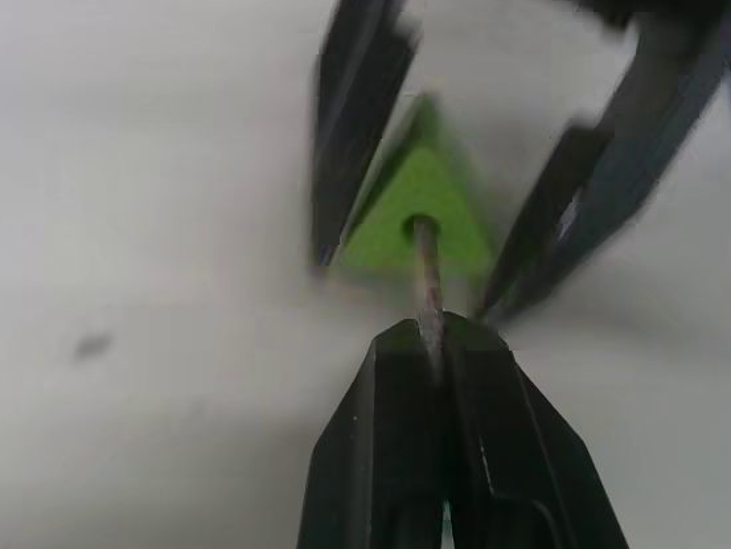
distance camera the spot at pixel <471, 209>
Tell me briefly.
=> Somewhere near 10.6 centimeters.
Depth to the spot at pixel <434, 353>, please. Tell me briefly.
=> About 8.1 centimeters.
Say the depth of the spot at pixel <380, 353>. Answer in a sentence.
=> I'd say 7.8 centimeters.
